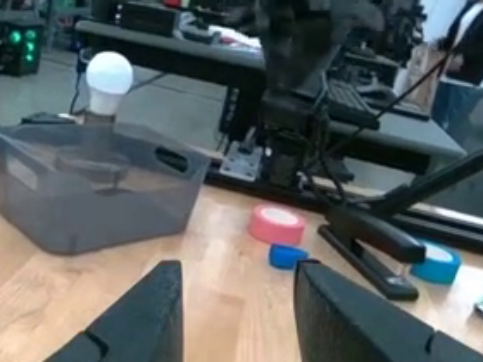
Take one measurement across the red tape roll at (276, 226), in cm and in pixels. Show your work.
Actual size ≈ 6.1 cm
Edge pixels: (249, 224), (304, 224)
Size in the image = 304 − 249 = 55 px
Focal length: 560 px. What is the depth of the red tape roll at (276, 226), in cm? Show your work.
Distance = focal length × actual size / size in the image = 560 × 6.1 / 55 = 62.1 cm
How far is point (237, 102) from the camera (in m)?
1.053
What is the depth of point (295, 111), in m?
0.722
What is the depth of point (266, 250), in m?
0.598
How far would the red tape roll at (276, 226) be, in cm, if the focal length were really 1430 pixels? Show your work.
Distance = focal length × actual size / size in the image = 1430 × 6.1 / 55 = 158.6 cm
